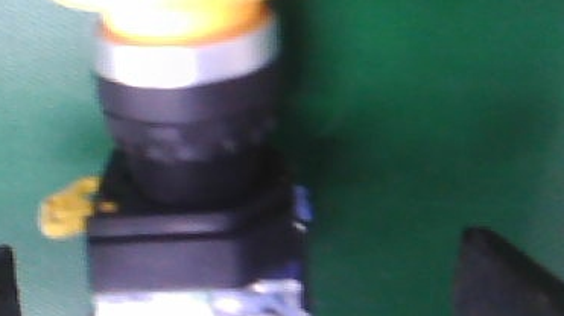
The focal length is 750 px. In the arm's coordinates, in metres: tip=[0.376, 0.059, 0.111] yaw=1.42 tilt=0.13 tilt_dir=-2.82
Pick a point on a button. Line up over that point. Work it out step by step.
Button: pixel (192, 157)
Spot straight below the gripper: (251, 283)
Offset right in the picture ~ -0.009 m
Offset up in the picture ~ 0.020 m
Picture right, in the arm's axes = (cos(yaw), sin(yaw)) = (cos(1.42), sin(1.42)) = (0.150, 0.989)
Picture up, in the arm's axes = (-sin(yaw), cos(yaw)) = (-0.989, 0.150)
Move = offset right * picture right + offset up * picture up = -0.009 * (0.150, 0.989) + 0.020 * (-0.989, 0.150) = (-0.021, -0.006) m
Target = tip + move = (0.376, 0.059) + (-0.021, -0.006) = (0.355, 0.053) m
Distance to move = sqrt((-0.021)**2 + (-0.006)**2) = 0.022 m
Already lined up (within 0.02 m)? 0.022 >= 0.02, so no
